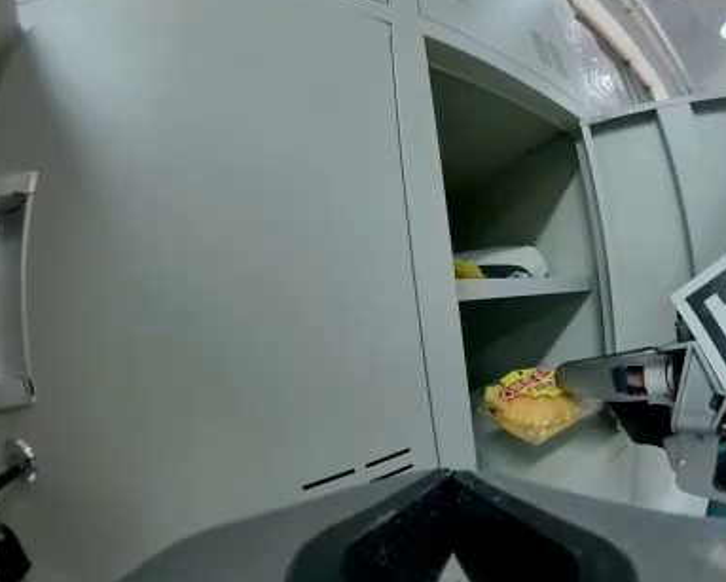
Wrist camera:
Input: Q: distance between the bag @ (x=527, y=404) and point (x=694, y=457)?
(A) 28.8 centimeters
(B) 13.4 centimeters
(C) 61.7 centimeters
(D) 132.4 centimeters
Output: B
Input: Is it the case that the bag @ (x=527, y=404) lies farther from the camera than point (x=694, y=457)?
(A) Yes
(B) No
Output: A
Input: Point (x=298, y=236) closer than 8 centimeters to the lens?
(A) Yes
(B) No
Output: B
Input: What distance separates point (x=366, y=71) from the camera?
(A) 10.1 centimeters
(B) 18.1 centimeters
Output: B
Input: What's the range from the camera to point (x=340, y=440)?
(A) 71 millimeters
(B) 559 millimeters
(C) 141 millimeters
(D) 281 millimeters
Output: C
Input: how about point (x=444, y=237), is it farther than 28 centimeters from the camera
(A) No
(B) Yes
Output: A
